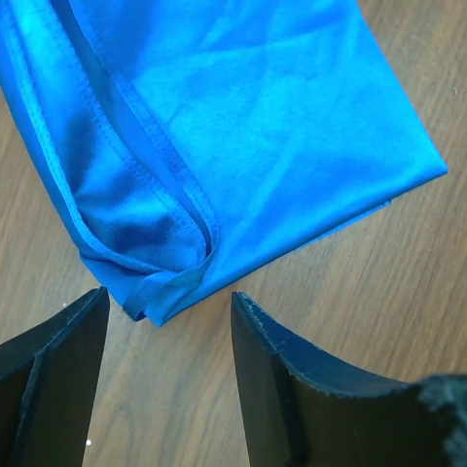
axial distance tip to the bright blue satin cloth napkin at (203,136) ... 10.2 cm
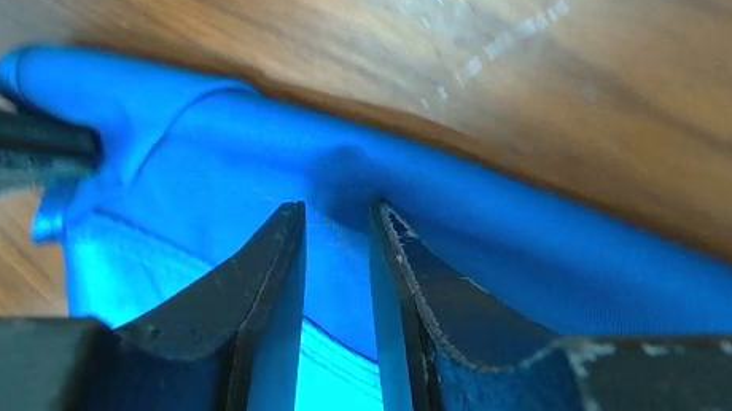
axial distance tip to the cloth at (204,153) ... 2.9 cm
